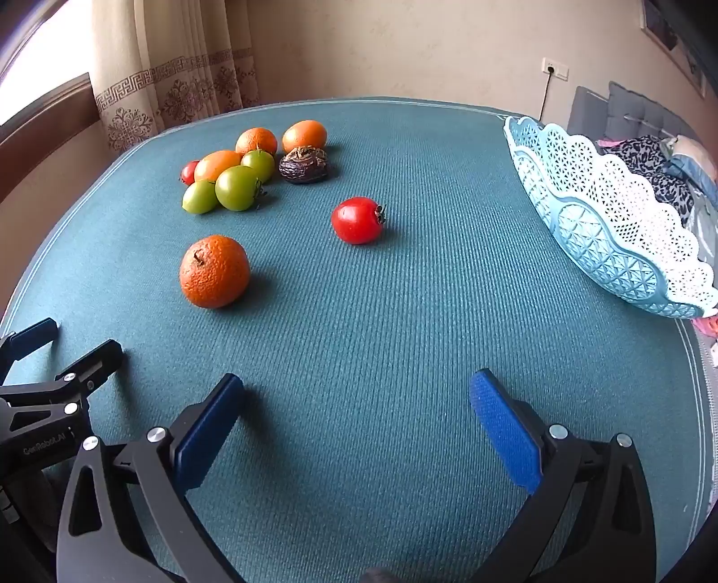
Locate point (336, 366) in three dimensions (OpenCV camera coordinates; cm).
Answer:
(-0.8, 2.9, 11.3)

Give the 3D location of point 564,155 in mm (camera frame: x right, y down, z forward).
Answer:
(200, -135, 183)

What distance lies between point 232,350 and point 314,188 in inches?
5.33

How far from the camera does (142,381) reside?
0.10 m

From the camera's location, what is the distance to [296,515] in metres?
0.08

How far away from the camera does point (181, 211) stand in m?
0.19

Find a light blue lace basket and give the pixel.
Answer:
(601, 215)

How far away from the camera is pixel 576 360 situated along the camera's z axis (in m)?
0.10

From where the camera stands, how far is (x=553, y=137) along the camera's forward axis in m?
0.18

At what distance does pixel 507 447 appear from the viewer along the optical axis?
7.0 cm

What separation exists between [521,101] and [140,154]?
1.61m

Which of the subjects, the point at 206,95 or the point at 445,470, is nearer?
the point at 445,470

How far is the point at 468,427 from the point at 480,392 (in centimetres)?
1.5

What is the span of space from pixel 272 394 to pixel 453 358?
7.9 centimetres

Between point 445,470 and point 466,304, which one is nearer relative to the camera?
point 445,470

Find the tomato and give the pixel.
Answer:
[358,220]

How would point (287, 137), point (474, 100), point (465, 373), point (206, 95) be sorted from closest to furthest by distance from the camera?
point (465, 373) → point (287, 137) → point (206, 95) → point (474, 100)

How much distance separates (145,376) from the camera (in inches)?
4.21

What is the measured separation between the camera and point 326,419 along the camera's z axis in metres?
0.10
